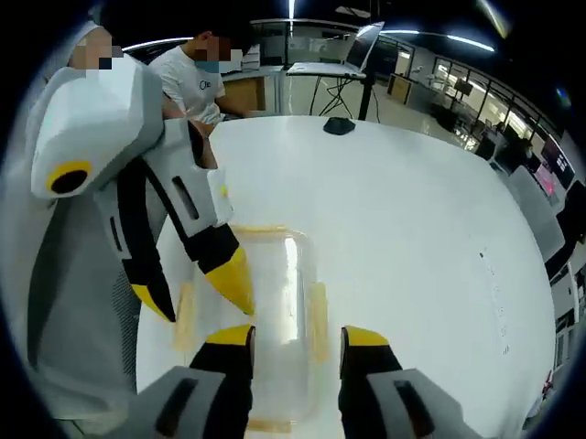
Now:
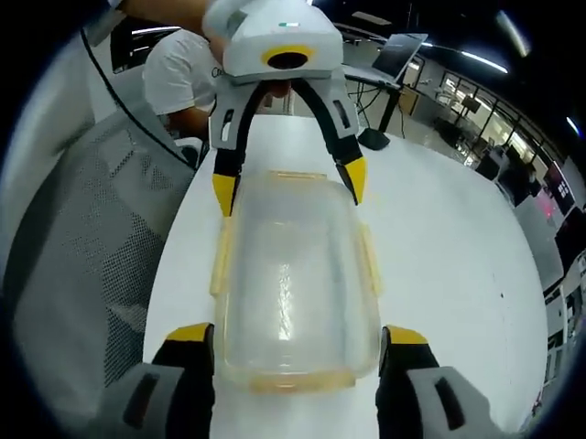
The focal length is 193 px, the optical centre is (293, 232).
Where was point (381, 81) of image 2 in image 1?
[347, 74]
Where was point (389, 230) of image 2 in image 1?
[339, 195]
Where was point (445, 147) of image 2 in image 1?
[443, 133]
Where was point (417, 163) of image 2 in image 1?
[383, 142]
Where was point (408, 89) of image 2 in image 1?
[401, 78]
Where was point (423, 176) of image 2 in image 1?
[387, 152]
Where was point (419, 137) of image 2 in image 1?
[415, 125]
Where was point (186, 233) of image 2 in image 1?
hidden
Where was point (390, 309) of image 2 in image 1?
[333, 256]
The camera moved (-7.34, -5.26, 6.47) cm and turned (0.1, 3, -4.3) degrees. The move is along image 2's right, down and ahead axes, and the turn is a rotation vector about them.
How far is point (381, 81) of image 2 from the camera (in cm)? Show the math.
Same point in image 1: (347, 74)
Lens distortion: too large to triangulate
Depth by eye ~ 40.8 cm
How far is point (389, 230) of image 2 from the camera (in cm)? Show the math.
Same point in image 1: (339, 195)
Lens distortion: too large to triangulate
Depth by eye ~ 25.4 cm
